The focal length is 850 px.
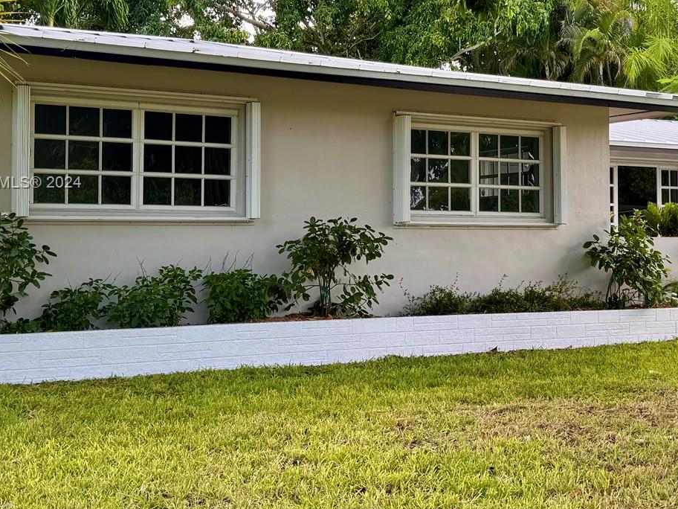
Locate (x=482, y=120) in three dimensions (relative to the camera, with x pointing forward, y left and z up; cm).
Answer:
(1053, -180, 168)

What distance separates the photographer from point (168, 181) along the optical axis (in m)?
9.27

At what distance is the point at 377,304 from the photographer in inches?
393

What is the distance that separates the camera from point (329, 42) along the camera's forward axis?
22.5 metres

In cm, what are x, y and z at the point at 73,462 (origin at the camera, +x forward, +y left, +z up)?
(524, 151, -118)

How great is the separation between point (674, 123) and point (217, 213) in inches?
436

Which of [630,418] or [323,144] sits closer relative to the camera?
[630,418]

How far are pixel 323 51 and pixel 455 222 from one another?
13.2 metres

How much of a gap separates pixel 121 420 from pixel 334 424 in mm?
1521

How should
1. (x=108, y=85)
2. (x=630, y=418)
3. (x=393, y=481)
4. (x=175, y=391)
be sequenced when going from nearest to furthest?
(x=393, y=481)
(x=630, y=418)
(x=175, y=391)
(x=108, y=85)

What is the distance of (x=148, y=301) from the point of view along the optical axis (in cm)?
851

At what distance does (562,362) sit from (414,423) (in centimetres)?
304

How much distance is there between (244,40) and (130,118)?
13634 mm

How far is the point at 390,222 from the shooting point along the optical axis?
1012 centimetres

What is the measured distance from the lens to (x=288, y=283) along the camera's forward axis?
921cm

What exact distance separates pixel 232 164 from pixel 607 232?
521cm

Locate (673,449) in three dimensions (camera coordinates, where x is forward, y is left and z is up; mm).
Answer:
(5182, -2063, -1208)

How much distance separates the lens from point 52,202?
884cm

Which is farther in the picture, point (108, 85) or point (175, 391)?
point (108, 85)

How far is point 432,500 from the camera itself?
440 cm

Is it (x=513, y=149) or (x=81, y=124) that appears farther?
(x=513, y=149)

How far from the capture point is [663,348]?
30.9 feet

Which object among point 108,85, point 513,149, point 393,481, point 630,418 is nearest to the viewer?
point 393,481
